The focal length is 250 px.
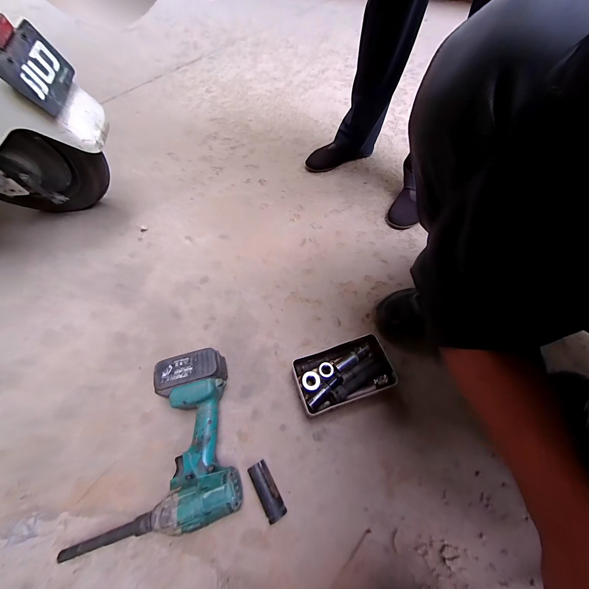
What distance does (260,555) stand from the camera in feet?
1.134

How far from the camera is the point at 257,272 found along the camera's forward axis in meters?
0.613

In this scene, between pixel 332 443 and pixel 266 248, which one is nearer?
pixel 332 443

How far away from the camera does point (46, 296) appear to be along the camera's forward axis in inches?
22.33

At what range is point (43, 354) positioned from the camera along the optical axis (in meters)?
0.505

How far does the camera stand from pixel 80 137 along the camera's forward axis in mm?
514

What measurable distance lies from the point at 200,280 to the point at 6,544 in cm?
49.7

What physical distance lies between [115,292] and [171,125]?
77.7 cm

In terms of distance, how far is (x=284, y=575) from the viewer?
33.6cm

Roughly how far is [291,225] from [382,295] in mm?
313

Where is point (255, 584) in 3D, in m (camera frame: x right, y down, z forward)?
(-0.051, 0.380, 0.327)

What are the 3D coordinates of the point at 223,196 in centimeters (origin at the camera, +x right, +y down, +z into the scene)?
(-21.3, -29.4, 75.0)

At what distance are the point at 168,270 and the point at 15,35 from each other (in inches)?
17.94

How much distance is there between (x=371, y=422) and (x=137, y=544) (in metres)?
0.390

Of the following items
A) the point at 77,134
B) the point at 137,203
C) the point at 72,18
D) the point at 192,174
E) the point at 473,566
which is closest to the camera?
the point at 473,566

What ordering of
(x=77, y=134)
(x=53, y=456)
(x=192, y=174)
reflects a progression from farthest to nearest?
1. (x=192, y=174)
2. (x=77, y=134)
3. (x=53, y=456)

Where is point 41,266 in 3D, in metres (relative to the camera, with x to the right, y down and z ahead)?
(-0.622, -0.069, 0.615)

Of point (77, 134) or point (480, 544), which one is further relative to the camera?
point (77, 134)

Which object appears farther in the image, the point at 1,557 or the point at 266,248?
the point at 266,248

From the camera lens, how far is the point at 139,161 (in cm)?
85.1

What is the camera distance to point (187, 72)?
4.108 ft

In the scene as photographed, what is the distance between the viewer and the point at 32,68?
44.1 cm

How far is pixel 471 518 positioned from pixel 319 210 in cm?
69.6
